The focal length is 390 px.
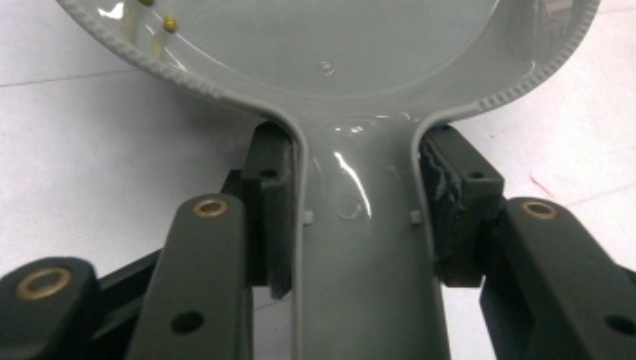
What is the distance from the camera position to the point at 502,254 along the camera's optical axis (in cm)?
7.0

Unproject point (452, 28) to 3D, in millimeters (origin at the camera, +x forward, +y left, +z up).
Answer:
(120, -41, 47)

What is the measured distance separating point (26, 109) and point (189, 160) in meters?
0.054

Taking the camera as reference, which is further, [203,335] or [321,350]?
[321,350]

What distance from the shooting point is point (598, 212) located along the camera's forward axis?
0.519 feet

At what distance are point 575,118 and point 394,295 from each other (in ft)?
0.491

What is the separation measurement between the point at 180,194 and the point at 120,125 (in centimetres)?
3.2

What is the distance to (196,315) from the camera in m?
0.052

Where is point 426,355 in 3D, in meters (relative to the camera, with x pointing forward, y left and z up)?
(0.072, -0.020, -0.033)

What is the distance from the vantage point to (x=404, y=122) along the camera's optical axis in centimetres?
9.6

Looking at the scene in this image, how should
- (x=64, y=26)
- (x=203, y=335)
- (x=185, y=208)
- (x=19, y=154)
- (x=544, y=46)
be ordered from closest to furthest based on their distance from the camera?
(x=203, y=335)
(x=185, y=208)
(x=544, y=46)
(x=19, y=154)
(x=64, y=26)

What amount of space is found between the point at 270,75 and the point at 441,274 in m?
0.070

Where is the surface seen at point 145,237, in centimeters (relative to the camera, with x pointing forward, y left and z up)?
(12.1, 5.2, -1.8)

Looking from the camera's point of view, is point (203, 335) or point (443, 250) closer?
point (203, 335)

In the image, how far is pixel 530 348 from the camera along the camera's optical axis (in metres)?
0.059

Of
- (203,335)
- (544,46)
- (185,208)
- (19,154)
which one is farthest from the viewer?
(19,154)

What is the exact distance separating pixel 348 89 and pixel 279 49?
23 mm

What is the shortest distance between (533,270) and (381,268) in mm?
30

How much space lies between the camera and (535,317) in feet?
0.188

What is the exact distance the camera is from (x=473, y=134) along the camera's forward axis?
0.161 meters

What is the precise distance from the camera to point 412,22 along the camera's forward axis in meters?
0.121

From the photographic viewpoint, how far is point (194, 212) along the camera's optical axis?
73 mm
